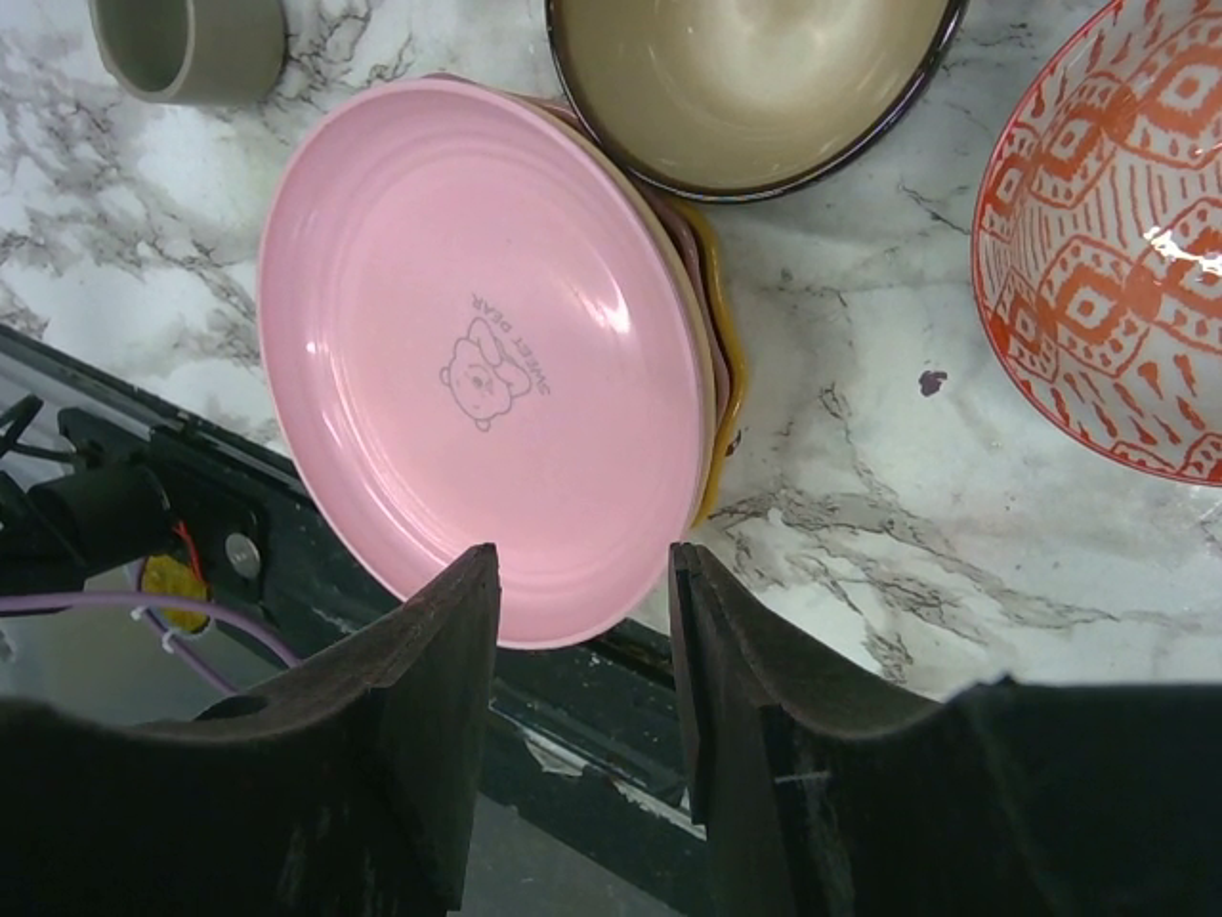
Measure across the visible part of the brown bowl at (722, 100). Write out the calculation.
True span ≈ 9.4 cm
Edge pixels: (571, 101), (913, 101)
Span in the image = 913 − 571 = 342 px
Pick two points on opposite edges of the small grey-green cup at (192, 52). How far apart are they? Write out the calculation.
True span ≈ 7.3 cm
Edge pixels: (100, 52), (283, 52)
Span in the image = 283 − 100 = 183 px
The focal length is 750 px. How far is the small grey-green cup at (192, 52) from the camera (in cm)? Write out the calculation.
Distance from the camera = focal length × true span ÷ span in the image = 750 × 7.3 ÷ 183 = 29.9 cm
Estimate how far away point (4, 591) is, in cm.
38.7
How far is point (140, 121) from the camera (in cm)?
39.5
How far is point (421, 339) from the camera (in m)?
0.288
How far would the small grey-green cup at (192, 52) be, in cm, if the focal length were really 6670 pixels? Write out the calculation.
Distance from the camera = focal length × true span ÷ span in the image = 6670 × 7.3 ÷ 183 = 266.1 cm
